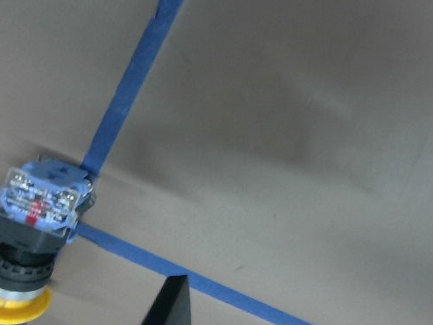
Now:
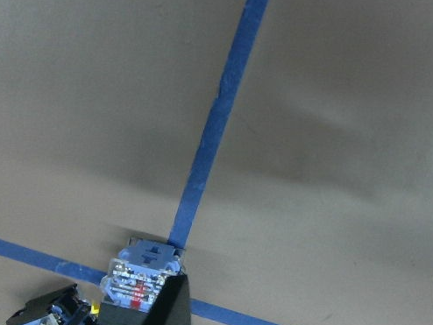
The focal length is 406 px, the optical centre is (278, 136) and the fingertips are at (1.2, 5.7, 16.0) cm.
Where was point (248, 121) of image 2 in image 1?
[184, 49]
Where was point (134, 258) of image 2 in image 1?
[37, 173]
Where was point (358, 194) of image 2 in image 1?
[289, 143]
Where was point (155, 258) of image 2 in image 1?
[61, 176]
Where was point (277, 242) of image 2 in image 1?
[198, 182]
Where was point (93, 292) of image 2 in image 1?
out of view
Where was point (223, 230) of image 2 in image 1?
[142, 162]
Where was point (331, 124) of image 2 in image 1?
[271, 69]
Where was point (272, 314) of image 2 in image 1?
[182, 257]
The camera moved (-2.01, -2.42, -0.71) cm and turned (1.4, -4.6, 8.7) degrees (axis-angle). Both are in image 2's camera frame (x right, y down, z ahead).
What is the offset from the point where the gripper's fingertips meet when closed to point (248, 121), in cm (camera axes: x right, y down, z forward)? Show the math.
In image 1: (184, 49)
Lens distortion: small
With the camera's turn undone = (184, 49) rotated by (-1.4, 4.6, -8.7) degrees = (207, 73)
Disparity in y = 73 - 121 = -48 px
Pixels from centre = 73 - 136 = -63 px
Depth = (focal length * move down - pixels from centre * move ahead) / disparity = (406 * (-2.42) - (-63) * (-0.71)) / (-48) = (-982.52 - 44.73) / (-48) = -1027.25 / (-48) = 21.4 cm
Right of the camera = (x - centre x) * depth / focal length = (248 - 278) * 21.4 / 406 = -1.6 cm
Down from the camera = (y - centre y) * depth / focal length = (121 - 136) * 21.4 / 406 = -0.8 cm
From the fingertips = (right, down, depth) - fingertips = (-1.6, -0.8, 21.4) - (1.2, 5.7, 16.0) = (-2.8, -6.5, 5.4) cm
If I closed now, would that point be between the fingertips? no
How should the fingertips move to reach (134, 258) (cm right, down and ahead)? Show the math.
In image 1: (37, 173)
Lens distortion: small
With the camera's turn undone = (37, 173) rotated by (-1.4, 4.6, -8.7) degrees = (87, 214)
Disparity in x = 87 - 134 = -47 px
Pixels from centre = 87 - 278 = -191 px
Depth = (focal length * move right - pixels from centre * move ahead) / disparity = (406 * (-2.01) - (-191) * (-0.71)) / (-47) = (-816.06 - 135.61) / (-47) = -951.67 / (-47) = 20.2 cm
Right of the camera = (x - centre x) * depth / focal length = (134 - 278) * 20.2 / 406 = -7.2 cm
Down from the camera = (y - centre y) * depth / focal length = (258 - 136) * 20.2 / 406 = 6.1 cm
From the fingertips = (right, down, depth) - fingertips = (-7.2, 6.1, 20.2) - (1.2, 5.7, 16.0) = (-8.4, 0.4, 4.2) cm
If I closed now, would that point be between the fingertips? no
